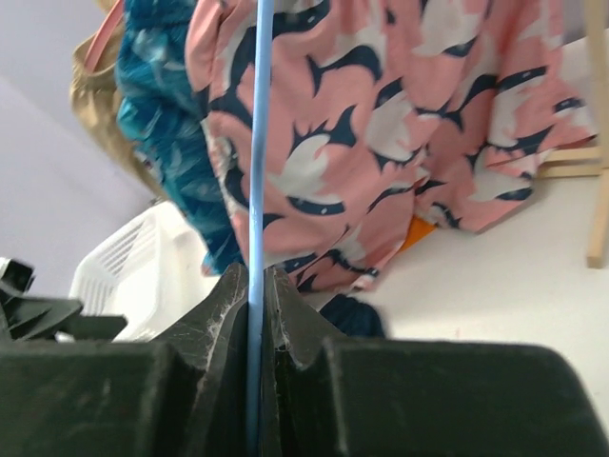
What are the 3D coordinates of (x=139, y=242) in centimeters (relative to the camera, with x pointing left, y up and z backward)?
(40.0, -3.4, -95.9)

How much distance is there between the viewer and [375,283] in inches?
23.81

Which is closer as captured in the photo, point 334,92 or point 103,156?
point 334,92

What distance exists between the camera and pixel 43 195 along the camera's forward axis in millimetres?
940

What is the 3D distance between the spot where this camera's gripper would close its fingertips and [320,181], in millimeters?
298

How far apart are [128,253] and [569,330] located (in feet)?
2.864

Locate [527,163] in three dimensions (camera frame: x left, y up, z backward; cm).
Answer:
(-27.7, 8.1, -53.9)

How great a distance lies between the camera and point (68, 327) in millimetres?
483

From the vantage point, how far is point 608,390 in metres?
0.406

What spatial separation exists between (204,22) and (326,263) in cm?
34.0

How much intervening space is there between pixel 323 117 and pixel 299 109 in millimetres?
30

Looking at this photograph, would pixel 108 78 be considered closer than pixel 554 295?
No

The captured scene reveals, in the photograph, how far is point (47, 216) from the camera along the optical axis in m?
0.935

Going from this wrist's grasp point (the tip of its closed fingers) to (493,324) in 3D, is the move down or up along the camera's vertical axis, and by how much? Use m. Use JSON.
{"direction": "down", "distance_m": 0.092}

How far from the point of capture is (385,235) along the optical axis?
0.586 m

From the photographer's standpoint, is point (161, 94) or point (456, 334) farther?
point (456, 334)

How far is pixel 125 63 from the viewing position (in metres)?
0.414

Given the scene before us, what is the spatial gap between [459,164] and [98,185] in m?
0.928

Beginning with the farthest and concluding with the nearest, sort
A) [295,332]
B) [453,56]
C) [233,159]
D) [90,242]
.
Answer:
[90,242]
[453,56]
[233,159]
[295,332]

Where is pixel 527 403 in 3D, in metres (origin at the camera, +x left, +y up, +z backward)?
(-0.017, -0.013, -0.033)

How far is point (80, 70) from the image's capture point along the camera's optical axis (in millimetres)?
535

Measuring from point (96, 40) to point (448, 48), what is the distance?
1.503ft

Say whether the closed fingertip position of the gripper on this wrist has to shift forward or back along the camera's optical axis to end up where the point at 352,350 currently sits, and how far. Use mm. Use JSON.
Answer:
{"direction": "back", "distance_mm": 112}

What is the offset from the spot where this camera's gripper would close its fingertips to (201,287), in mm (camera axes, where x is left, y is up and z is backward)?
(190, -99, -658)

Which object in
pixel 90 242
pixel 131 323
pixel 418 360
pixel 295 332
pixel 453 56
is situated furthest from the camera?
pixel 90 242

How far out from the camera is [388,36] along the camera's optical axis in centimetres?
43.9

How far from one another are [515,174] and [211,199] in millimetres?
388
